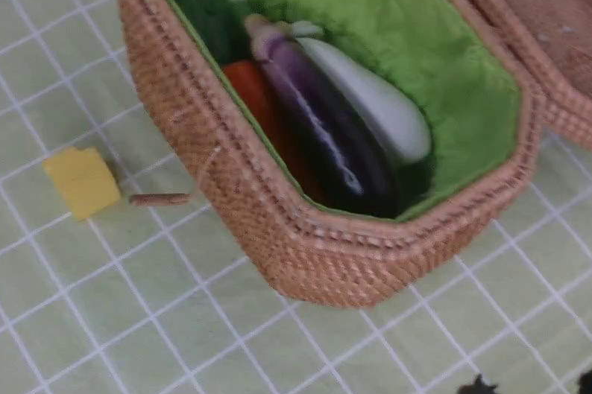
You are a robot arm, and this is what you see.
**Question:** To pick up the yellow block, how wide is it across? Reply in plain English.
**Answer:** Roughly 36 mm.

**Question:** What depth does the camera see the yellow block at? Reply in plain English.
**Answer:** I'd estimate 448 mm.

